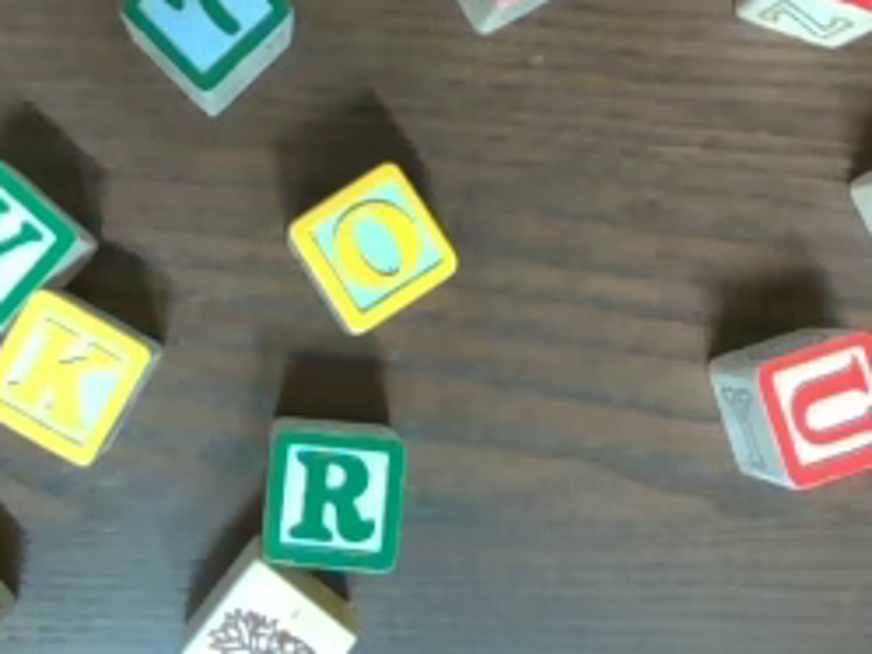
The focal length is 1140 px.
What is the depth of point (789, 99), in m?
0.298
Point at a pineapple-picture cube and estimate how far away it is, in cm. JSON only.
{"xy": [274, 624], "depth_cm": 24.9}
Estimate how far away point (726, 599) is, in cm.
28.5
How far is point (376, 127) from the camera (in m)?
0.292
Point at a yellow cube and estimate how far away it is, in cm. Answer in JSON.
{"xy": [369, 243], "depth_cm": 25.9}
